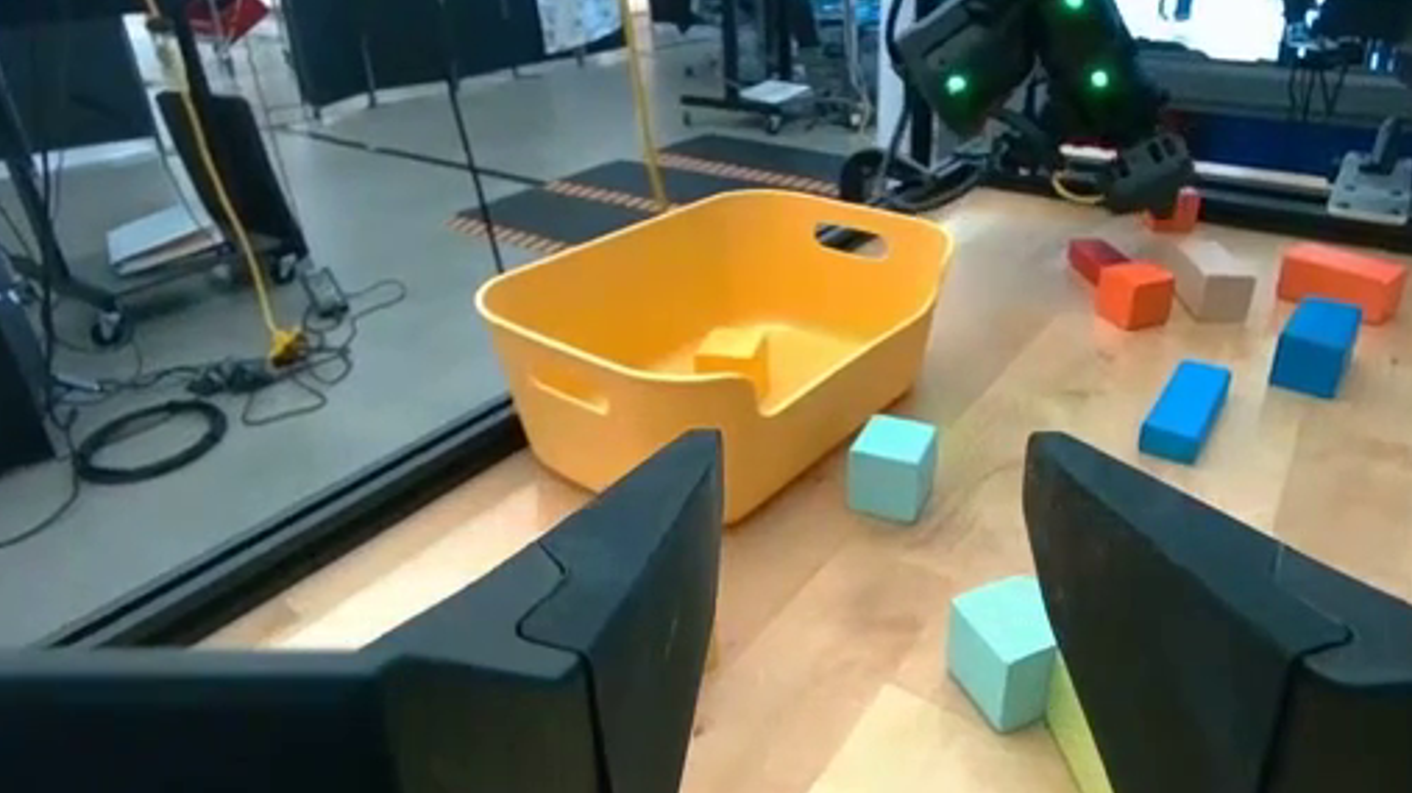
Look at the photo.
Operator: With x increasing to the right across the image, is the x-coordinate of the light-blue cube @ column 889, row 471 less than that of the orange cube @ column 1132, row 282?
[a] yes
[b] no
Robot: [a]
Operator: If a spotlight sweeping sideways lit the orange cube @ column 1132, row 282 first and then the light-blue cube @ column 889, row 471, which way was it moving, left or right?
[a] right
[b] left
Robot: [b]
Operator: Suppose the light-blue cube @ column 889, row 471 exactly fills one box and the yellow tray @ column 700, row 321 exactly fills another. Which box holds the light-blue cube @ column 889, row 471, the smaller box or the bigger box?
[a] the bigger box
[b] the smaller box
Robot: [b]
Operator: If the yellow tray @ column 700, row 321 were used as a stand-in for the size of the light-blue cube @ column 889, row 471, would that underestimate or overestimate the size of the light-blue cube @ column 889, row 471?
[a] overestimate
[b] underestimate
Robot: [a]
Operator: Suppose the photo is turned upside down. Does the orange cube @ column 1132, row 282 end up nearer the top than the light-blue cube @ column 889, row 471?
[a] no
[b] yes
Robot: [a]
